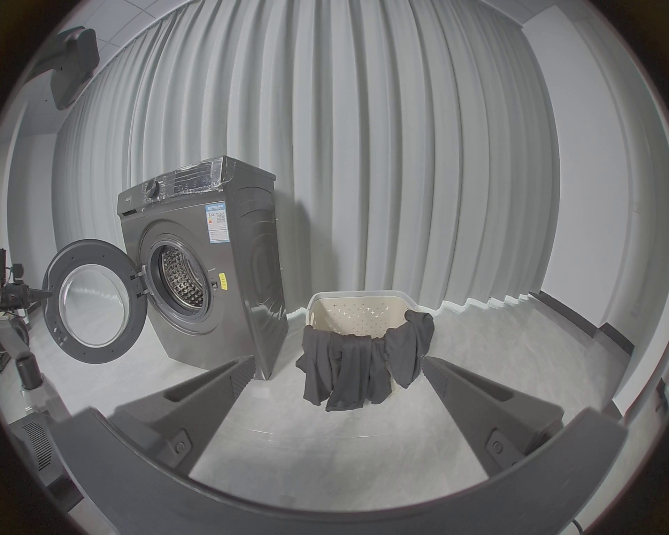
range to point x=443, y=263 = 104.2 cm.
sensor-to-point x=393, y=325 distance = 74.5 cm.
point x=370, y=278 camera range = 111.9 cm.
point x=179, y=306 depth estimate = 61.3 cm.
depth reading for point x=269, y=412 = 54.3 cm.
depth of point x=440, y=141 = 83.3 cm.
point x=439, y=171 z distance from camera = 89.7 cm.
range point x=440, y=141 to point x=393, y=325 = 105.2 cm.
